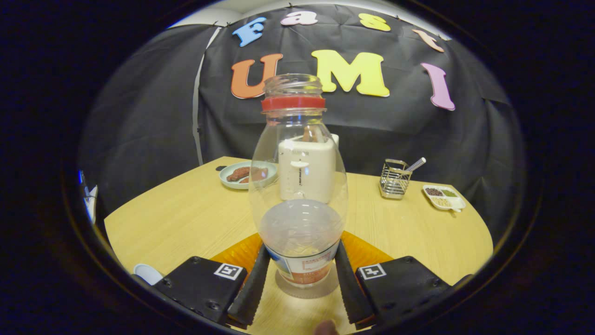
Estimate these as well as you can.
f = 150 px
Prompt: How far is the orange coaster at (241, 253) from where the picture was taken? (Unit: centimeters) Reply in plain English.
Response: Looking through the camera, the orange coaster at (241, 253) is about 9.0 cm away.

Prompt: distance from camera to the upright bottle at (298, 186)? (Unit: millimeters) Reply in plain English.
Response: The estimated depth of the upright bottle at (298, 186) from the camera is 74 mm.

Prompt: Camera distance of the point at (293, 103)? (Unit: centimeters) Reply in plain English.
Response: From where the picture was taken, the point at (293, 103) is about 6.8 cm away.

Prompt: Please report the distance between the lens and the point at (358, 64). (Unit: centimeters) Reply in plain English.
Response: The point at (358, 64) appears at a camera distance of 47.2 cm.

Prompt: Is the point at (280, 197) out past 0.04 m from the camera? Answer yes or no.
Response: Yes

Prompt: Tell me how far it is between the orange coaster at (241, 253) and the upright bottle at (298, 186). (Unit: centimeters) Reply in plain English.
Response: Measured point to point, the orange coaster at (241, 253) and the upright bottle at (298, 186) are 7.5 cm apart.

